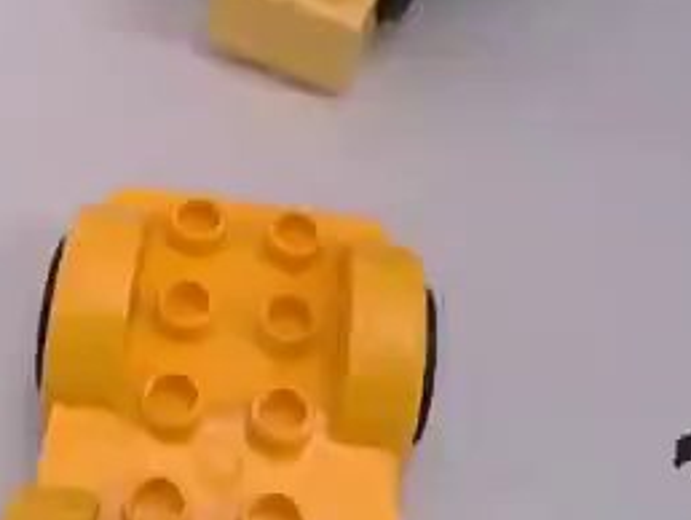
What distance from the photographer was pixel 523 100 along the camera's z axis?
235mm

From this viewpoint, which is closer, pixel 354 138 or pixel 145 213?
pixel 145 213

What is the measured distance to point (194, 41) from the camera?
0.227 meters

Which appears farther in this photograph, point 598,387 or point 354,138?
point 354,138

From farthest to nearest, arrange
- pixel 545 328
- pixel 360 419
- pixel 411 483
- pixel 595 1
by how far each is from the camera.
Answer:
pixel 595 1, pixel 545 328, pixel 411 483, pixel 360 419

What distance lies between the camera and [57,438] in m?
0.149

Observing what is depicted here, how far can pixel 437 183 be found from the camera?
217 millimetres

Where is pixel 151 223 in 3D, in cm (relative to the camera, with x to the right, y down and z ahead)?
(-3.2, -0.6, 17.2)

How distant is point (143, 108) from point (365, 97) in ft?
0.158

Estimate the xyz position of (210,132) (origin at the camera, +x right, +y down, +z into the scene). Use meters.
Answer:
(-0.028, -0.026, 0.213)

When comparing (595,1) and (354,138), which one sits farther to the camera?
(595,1)

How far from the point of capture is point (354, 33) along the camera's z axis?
0.209 m

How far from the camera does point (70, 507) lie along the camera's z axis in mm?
137

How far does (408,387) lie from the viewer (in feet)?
0.513

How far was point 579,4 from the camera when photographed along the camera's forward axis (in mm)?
257

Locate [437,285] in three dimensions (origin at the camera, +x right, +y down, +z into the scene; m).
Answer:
(0.017, 0.004, 0.203)

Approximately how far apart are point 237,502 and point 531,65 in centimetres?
13.3

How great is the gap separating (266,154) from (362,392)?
2.86 inches

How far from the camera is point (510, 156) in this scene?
0.225 m

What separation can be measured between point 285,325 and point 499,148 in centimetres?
8.0

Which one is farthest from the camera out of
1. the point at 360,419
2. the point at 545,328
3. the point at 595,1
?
the point at 595,1

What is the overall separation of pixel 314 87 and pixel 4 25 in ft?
0.230

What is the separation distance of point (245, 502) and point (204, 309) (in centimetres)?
3.1
